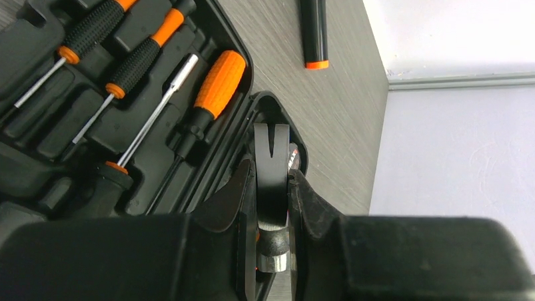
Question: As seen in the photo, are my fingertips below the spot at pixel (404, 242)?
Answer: No.

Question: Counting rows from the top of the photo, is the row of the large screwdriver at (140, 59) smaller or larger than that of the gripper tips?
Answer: Smaller.

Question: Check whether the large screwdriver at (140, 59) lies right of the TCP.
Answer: No.

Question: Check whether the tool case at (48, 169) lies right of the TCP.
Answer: No.

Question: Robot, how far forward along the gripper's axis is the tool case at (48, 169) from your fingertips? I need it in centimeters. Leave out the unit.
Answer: 1.0

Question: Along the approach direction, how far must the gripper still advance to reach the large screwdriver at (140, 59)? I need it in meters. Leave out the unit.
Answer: 0.081

